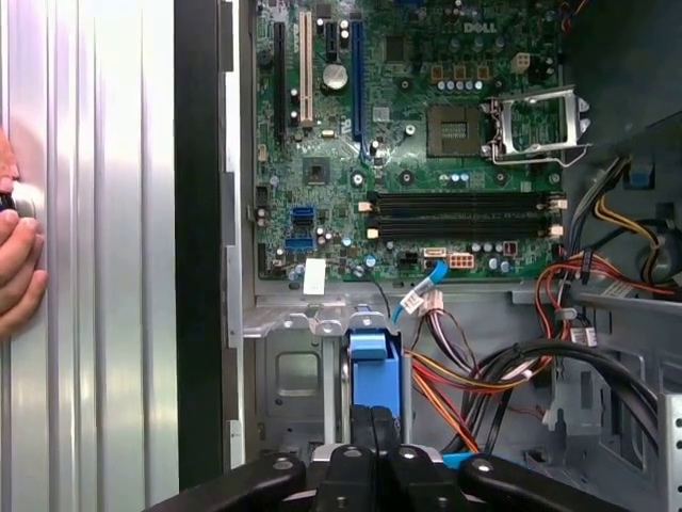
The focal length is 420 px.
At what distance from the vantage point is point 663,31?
0.793 ft

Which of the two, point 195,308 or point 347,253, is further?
point 347,253

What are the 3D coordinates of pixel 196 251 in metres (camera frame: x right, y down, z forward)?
(-0.061, -0.004, 0.178)

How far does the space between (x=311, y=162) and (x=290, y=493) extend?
0.888 ft

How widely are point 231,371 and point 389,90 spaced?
0.846 ft

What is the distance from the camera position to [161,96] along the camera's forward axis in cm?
35.4

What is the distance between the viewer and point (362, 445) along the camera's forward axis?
0.410 feet

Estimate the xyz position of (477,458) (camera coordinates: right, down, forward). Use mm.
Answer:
(36, 51, 109)

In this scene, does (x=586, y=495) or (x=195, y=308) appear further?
(x=195, y=308)

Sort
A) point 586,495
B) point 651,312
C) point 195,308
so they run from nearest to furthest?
point 586,495, point 195,308, point 651,312

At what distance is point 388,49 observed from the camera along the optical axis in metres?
0.339

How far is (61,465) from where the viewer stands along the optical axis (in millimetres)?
345

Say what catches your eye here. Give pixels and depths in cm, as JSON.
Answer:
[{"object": "motherboard", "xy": [426, 161], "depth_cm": 33.9}]

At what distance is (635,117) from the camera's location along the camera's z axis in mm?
267

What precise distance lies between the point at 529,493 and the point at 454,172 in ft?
0.911

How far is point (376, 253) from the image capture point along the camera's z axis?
336 millimetres

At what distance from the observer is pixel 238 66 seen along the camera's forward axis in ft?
0.622

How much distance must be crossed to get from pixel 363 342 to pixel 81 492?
31.5 centimetres
